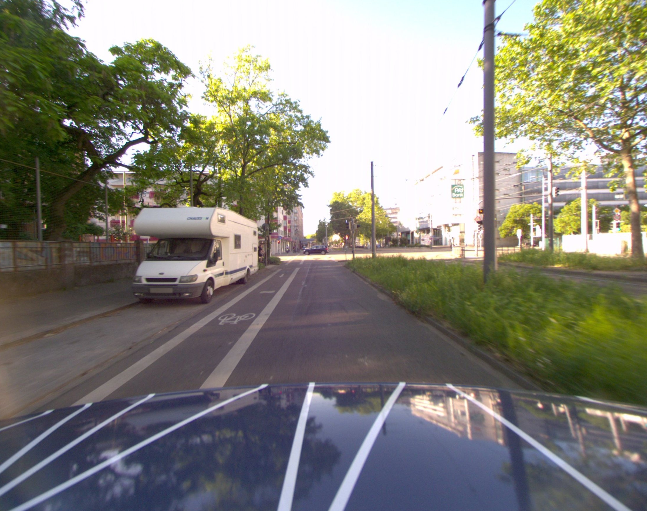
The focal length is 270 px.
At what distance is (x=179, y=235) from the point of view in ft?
23.8

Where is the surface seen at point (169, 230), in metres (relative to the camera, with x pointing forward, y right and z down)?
(7.17, -4.28, -0.70)

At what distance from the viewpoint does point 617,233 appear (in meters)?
27.7

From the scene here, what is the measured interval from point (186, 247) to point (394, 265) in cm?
862

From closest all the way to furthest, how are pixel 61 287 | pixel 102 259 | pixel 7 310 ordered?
pixel 7 310, pixel 61 287, pixel 102 259

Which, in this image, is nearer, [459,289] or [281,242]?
[459,289]

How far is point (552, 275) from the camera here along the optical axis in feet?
41.9

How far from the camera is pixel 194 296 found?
6909 millimetres

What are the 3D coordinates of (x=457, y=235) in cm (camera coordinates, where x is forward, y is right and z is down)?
(7977, 3872, -603)

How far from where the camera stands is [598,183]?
73697mm

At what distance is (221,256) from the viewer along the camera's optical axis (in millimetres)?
8666

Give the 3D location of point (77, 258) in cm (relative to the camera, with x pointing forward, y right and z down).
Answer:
(954, -917, 12)

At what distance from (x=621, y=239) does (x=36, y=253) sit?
42316mm

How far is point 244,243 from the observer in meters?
11.0

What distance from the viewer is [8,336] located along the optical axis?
4865 mm

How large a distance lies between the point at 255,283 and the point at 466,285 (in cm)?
938

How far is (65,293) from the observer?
348 inches

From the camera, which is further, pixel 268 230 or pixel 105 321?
pixel 268 230

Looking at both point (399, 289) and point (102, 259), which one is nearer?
point (399, 289)

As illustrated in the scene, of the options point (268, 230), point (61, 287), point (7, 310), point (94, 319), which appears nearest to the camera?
point (94, 319)

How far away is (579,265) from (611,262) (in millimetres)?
1149

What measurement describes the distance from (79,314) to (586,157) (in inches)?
954

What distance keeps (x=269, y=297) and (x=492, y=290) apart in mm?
6168
